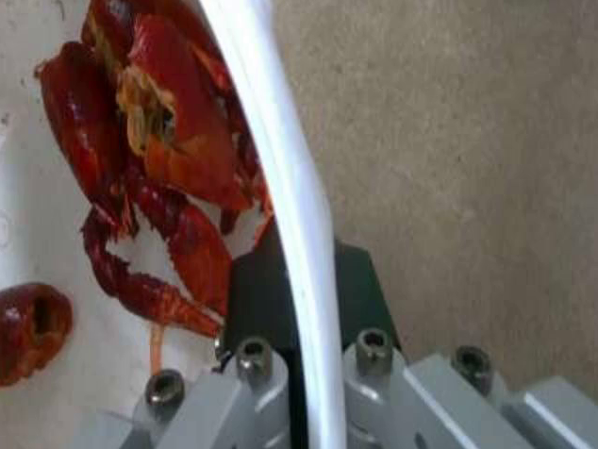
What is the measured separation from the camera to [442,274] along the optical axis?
74.2cm

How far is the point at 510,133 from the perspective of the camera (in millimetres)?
669

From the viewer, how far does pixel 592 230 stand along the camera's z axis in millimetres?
634

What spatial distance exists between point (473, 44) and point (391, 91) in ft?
0.409

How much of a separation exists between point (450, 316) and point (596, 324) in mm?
185

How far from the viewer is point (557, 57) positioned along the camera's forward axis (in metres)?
0.634

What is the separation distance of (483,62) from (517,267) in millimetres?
224

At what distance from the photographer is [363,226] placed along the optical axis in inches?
31.02

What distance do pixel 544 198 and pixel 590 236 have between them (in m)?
0.063

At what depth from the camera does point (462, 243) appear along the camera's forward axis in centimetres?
72.0

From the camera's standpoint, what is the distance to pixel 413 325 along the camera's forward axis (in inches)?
30.25

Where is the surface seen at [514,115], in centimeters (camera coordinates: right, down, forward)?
(29.9, -11.4, 66.6)

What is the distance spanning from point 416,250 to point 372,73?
224 mm

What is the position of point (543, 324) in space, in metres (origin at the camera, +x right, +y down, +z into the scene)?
(0.343, 0.106, 0.683)

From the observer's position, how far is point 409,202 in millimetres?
749

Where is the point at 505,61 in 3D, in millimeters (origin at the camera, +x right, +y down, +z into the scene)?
(286, -170, 663)

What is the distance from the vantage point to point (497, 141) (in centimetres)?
67.8

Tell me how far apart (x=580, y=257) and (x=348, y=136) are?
1.140 feet
